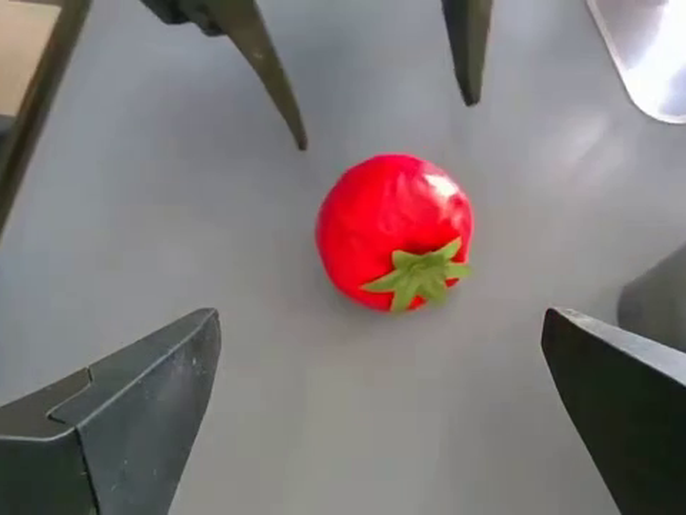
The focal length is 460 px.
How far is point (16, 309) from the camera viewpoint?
9.28 inches

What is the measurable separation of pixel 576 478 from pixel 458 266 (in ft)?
0.372

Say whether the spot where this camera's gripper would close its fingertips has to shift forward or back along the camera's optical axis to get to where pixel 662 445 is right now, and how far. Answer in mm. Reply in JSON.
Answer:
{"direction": "back", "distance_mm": 37}

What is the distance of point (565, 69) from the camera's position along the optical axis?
291mm

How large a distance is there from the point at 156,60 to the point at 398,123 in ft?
0.516

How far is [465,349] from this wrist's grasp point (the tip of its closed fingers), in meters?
0.132

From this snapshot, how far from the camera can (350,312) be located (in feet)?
0.771

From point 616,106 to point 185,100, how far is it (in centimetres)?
26.4

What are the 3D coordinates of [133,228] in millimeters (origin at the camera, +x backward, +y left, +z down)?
(-251, 113, -16)

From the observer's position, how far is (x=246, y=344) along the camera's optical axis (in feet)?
0.752

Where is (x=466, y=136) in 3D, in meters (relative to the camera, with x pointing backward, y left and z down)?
(-0.273, -0.073, -0.071)

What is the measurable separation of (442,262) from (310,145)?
0.395ft

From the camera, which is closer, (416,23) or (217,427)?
(217,427)

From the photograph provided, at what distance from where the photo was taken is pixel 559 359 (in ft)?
0.328

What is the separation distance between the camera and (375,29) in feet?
0.995

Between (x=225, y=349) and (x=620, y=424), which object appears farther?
(x=225, y=349)

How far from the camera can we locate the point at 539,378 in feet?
0.733

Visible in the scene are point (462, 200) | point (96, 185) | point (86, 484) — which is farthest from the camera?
point (96, 185)

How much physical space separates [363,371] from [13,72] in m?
0.280

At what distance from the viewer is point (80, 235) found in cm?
25.0

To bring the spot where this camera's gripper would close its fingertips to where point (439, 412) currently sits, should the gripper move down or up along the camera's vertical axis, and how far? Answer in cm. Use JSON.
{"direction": "down", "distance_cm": 5.5}

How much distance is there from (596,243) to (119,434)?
25.0cm

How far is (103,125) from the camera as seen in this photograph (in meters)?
0.275

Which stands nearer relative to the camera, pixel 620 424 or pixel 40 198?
pixel 620 424

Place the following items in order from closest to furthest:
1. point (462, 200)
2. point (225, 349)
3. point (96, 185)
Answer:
point (462, 200)
point (225, 349)
point (96, 185)

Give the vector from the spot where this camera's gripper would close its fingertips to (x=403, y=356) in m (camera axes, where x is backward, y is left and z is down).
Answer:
(-0.118, -0.017, 0.030)

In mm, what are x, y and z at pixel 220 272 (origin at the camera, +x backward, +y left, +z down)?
(-242, 63, 8)
